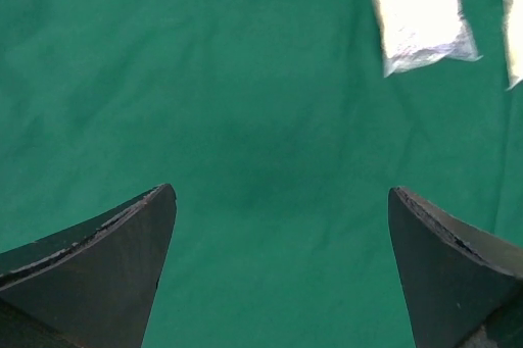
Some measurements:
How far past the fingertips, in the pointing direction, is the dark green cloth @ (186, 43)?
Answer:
Estimated 21.5 centimeters.
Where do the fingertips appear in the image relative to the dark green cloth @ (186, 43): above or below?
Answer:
The fingertips appear below the dark green cloth @ (186, 43) in the image.
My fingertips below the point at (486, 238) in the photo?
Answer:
No.
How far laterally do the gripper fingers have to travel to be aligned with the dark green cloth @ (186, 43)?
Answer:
Roughly 9.6 centimeters left for the dark green cloth @ (186, 43).
